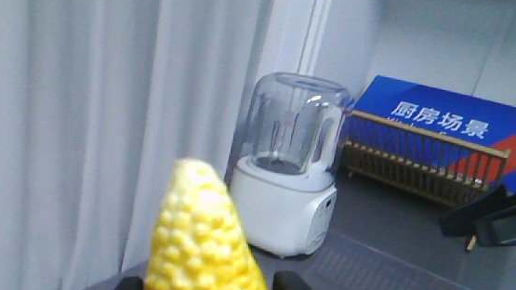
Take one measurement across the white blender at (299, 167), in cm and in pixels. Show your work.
True span ≈ 21.2 cm
Endpoints: (242, 154), (334, 175)
Apparent span = √((334 - 242)² + (175 - 154)²) = 94 px
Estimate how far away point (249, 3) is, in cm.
82.8
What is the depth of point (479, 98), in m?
1.37
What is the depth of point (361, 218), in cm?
125.5
